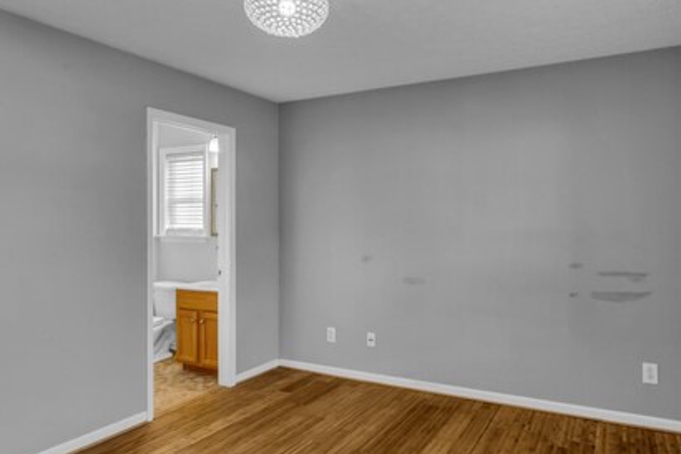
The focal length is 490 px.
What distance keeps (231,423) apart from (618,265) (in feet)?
9.34

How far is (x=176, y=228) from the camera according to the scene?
227 inches

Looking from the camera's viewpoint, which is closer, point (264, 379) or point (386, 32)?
point (386, 32)

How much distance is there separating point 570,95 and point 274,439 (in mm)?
3067

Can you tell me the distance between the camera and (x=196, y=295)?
4529mm

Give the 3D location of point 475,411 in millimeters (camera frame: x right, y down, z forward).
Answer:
(990, 1336, 3522)

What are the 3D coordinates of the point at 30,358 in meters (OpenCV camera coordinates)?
(-1.71, 0.73, 2.90)

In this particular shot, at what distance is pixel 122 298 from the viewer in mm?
3368

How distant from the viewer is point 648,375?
3115 millimetres

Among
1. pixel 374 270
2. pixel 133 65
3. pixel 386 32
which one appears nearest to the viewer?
pixel 386 32

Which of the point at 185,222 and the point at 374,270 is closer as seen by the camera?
the point at 374,270

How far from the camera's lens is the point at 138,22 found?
2.85m

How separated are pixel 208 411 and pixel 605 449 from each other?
8.74ft

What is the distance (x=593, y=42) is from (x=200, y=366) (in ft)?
13.3

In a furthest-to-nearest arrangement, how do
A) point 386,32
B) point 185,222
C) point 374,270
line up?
1. point 185,222
2. point 374,270
3. point 386,32

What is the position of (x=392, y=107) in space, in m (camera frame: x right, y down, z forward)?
(0.45, -1.01, 4.11)

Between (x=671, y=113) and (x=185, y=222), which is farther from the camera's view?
(x=185, y=222)

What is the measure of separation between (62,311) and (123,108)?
1.33 meters

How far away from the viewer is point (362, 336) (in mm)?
4287

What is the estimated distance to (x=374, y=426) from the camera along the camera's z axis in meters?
3.34

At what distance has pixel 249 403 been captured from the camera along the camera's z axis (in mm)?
3815

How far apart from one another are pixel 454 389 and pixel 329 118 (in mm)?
2539

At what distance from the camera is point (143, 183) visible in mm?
3472
